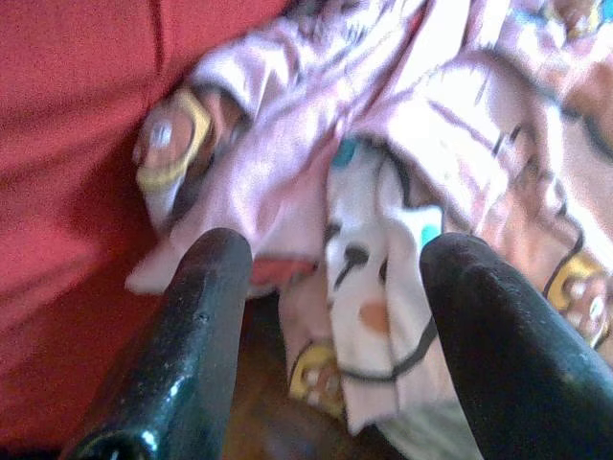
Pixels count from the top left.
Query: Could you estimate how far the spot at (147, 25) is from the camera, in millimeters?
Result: 149 mm
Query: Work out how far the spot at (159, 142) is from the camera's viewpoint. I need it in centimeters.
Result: 22.9 cm
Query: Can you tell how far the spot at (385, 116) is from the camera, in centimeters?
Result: 26.7 cm
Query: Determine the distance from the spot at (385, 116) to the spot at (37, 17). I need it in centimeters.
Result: 20.4 cm
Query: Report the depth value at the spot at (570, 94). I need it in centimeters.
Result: 29.2 cm
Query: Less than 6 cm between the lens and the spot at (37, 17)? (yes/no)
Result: No
